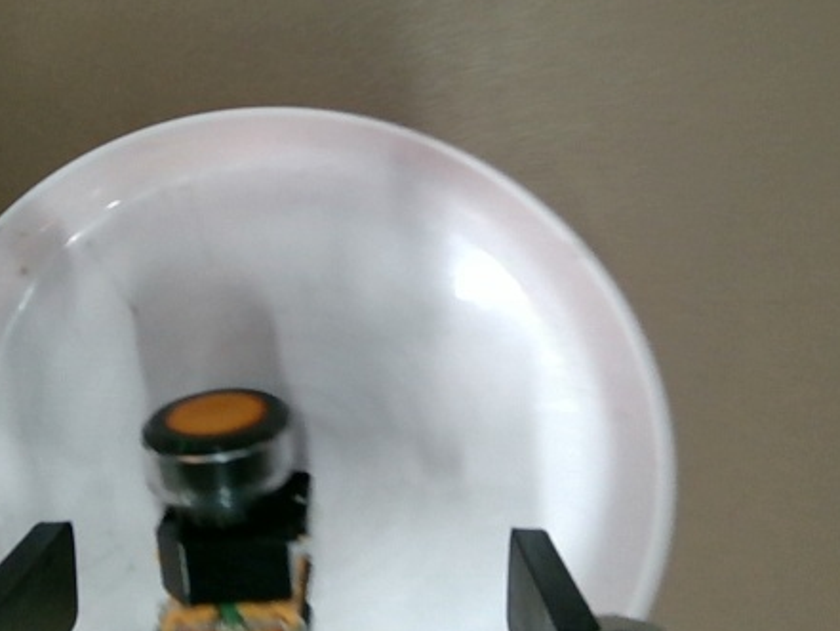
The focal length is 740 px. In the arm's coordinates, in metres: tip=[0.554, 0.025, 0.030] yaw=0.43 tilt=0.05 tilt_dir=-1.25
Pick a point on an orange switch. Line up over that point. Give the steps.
Orange switch: pixel (225, 534)
Where the gripper would land: (299, 546)
Error right in the picture: about -0.017 m
Error up in the picture: about 0.004 m
Picture right, in the arm's axes = (cos(yaw), sin(yaw)) = (cos(0.43), sin(0.43)) = (0.909, 0.417)
Picture up, in the arm's axes = (-sin(yaw), cos(yaw)) = (-0.417, 0.909)
Move = error right * picture right + error up * picture up = -0.017 * (0.909, 0.417) + 0.004 * (-0.417, 0.909) = (-0.017, -0.003) m
New position = tip + move = (0.554, 0.025) + (-0.017, -0.003) = (0.537, 0.022) m
Length of the move = sqrt((-0.017)^2 + (-0.003)^2) = 0.017 m
Lined up before the move (within 0.02 m)? 0.017 < 0.02, so yes
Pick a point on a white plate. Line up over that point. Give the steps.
White plate: pixel (496, 353)
Where the gripper would land: (299, 546)
Error right in the picture: about 0.048 m
Error up in the picture: about 0.037 m
Picture right, in the arm's axes = (cos(yaw), sin(yaw)) = (cos(0.43), sin(0.43)) = (0.909, 0.417)
Picture up, in the arm's axes = (-sin(yaw), cos(yaw)) = (-0.417, 0.909)
Move = error right * picture right + error up * picture up = 0.048 * (0.909, 0.417) + 0.037 * (-0.417, 0.909) = (0.028, 0.054) m
New position = tip + move = (0.554, 0.025) + (0.028, 0.054) = (0.582, 0.079) m
Length of the move = sqrt(0.028^2 + 0.054^2) = 0.061 m
Lined up before the move (within 0.02 m)? 0.061 >= 0.02, so no
